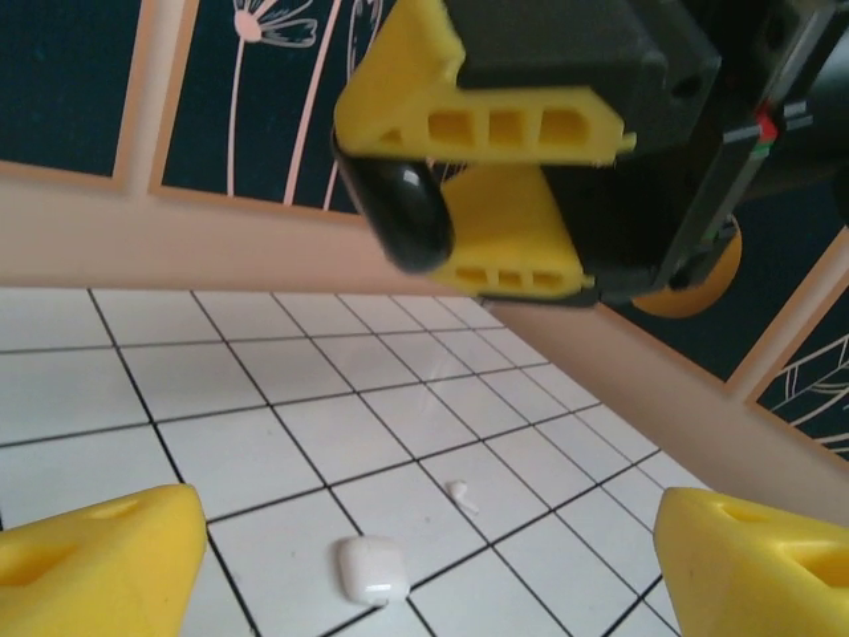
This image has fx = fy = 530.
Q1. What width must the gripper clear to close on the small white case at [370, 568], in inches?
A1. I'd estimate 1.7 inches.

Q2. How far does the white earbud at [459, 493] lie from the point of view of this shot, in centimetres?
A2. Close to 46.0 centimetres.

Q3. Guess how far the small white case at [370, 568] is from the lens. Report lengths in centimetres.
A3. About 34.4 centimetres from the camera.

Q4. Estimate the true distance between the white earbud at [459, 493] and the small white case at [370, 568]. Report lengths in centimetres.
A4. Around 13.5 centimetres.

